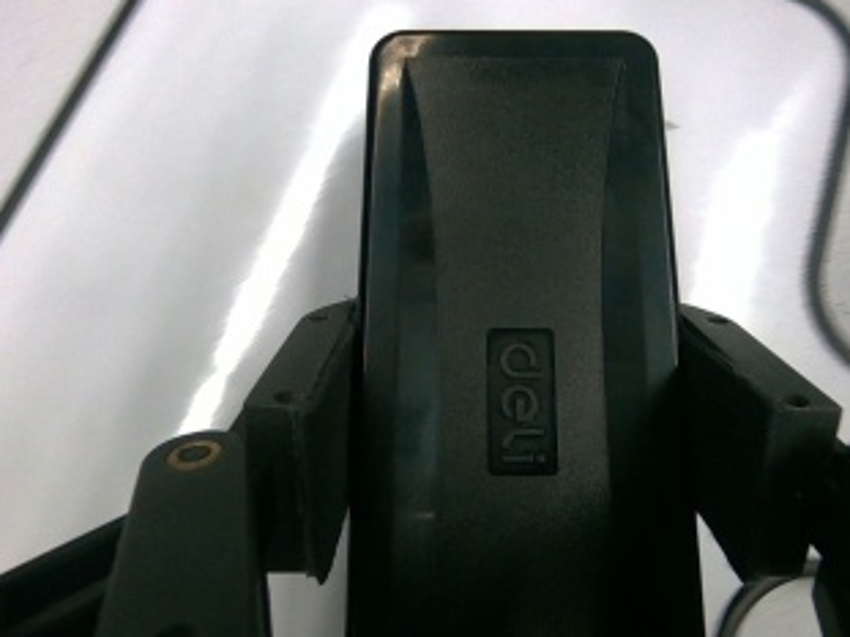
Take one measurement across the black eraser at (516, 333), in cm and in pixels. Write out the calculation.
Actual size ≈ 4.3 cm
Edge pixels: (362, 333), (673, 333)
Apparent size = 673 − 362 = 311 px
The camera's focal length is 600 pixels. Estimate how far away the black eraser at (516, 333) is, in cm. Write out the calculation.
Distance = focal length × actual size / apparent size = 600 × 4.3 / 311 = 8.3 cm
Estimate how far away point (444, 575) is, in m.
0.074
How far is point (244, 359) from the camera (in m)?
0.118
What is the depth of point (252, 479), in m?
0.063
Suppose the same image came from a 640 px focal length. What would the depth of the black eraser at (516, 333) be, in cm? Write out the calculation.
Distance = focal length × actual size / apparent size = 640 × 4.3 / 311 = 8.8 cm
